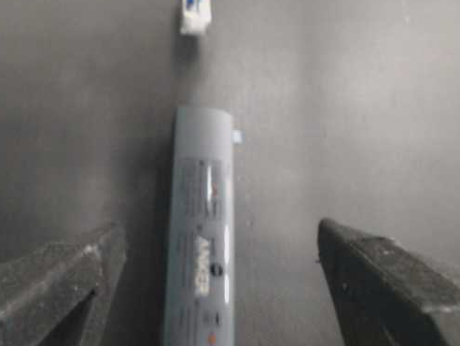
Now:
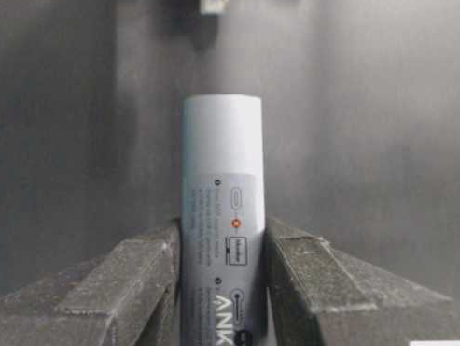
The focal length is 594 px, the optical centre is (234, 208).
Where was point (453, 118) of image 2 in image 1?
[431, 124]
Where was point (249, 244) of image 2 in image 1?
moved
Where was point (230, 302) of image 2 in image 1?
moved
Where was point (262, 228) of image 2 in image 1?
moved
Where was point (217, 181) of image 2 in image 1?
moved
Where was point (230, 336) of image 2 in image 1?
moved
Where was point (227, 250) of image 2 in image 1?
moved
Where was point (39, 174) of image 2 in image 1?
out of view
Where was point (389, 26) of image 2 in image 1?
[359, 38]
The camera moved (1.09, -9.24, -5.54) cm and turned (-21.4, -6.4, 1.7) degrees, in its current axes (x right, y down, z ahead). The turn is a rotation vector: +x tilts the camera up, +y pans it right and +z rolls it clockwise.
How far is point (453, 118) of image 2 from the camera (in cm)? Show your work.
Same point in image 1: (431, 124)
Lens distortion: small
With the camera's turn undone = (431, 124) rotated by (21.4, 6.4, -1.7) degrees = (537, -147)
Shift in y = -147 - 118 = -265 px
Pixels from centre = -147 - 208 = -355 px
Depth = (focal length * move down - pixels from centre * move ahead) / shift = (594 * (-9.24) - (-355) * (-5.54)) / (-265) = (-5488.56 - 1966.7) / (-265) = -7455.26 / (-265) = 28.1 cm
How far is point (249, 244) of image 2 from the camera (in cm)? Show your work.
Same point in image 1: it moved, so can't triangulate
Estimated depth ≈ 14.1 cm
